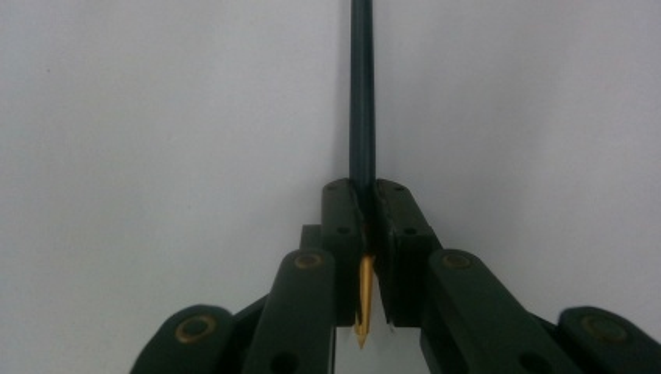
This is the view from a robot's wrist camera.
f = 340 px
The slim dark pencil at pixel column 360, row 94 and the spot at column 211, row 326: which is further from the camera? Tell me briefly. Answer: I'd go with the slim dark pencil at pixel column 360, row 94.
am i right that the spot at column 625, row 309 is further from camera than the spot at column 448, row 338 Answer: yes
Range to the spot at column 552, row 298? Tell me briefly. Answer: It's roughly 11.6cm from the lens.
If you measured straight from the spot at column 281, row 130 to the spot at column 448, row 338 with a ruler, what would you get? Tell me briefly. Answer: 7.7cm or so.
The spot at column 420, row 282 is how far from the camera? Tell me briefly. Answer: 7.6cm.
